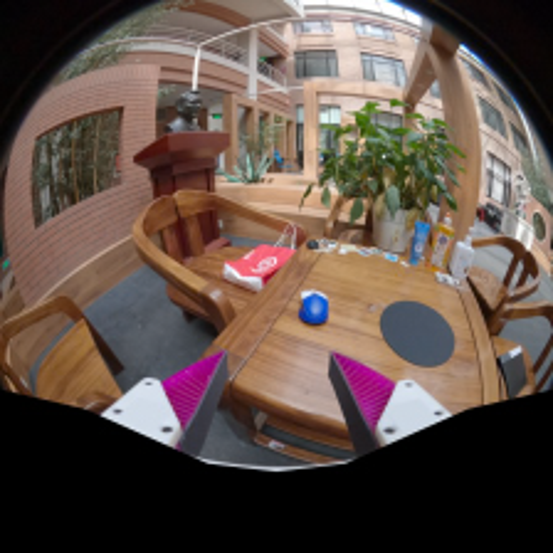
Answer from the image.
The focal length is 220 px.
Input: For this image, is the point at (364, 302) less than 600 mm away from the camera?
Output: yes
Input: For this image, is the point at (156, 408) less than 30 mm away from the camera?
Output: no
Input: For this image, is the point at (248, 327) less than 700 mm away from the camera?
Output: yes
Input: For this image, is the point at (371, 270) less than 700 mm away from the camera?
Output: yes
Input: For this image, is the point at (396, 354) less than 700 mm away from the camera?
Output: yes
